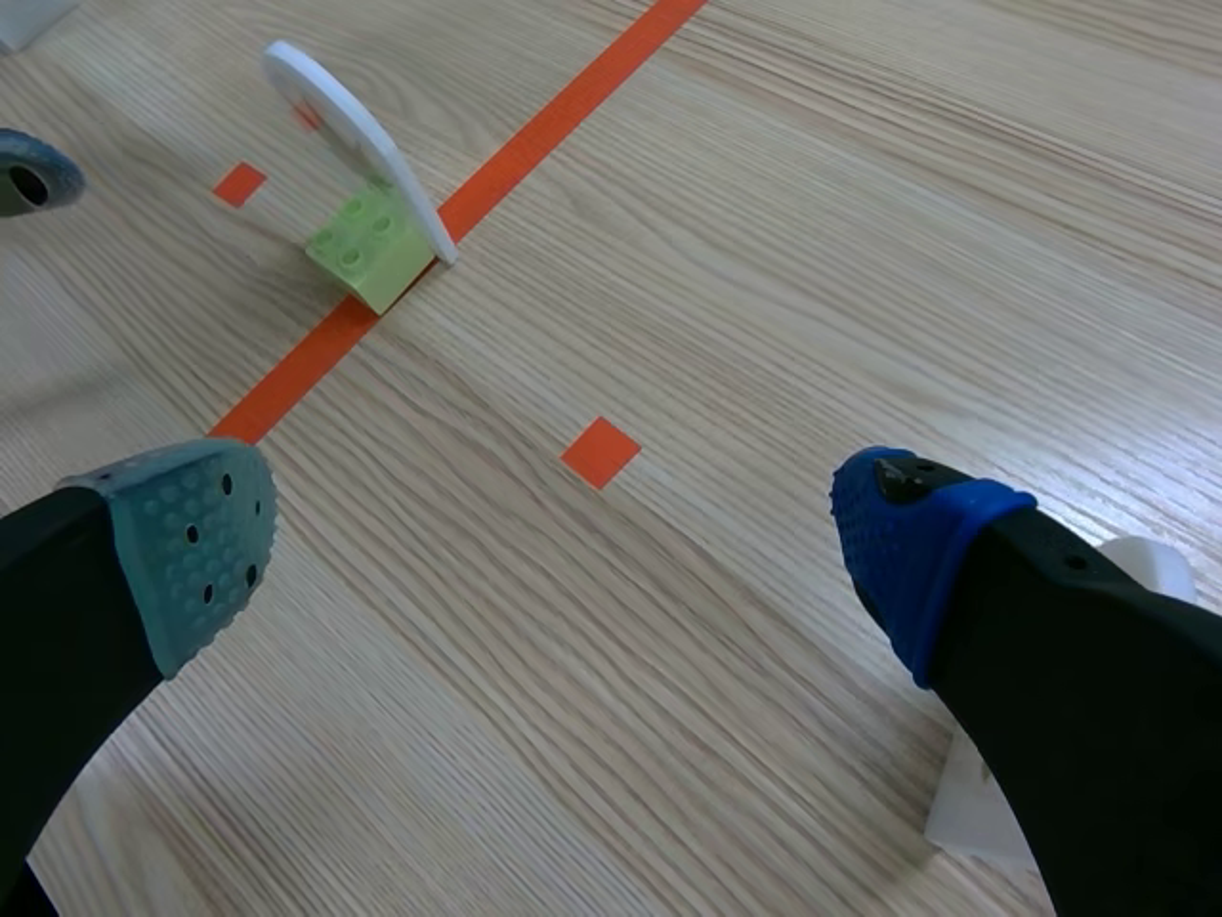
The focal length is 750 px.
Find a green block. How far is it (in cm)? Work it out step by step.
Location: (371, 247)
Edge pixels: (340, 212), (410, 282)
Apparent span = sqrt((410 - 340)**2 + (282 - 212)**2) = 99 px
Real span ~ 3.6 cm
Distance from the camera = focal length * real span / apparent span = 750 * 3.6 / 99 = 27.3 cm
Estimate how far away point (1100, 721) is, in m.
0.07
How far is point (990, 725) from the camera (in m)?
0.09
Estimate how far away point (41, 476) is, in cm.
28.3
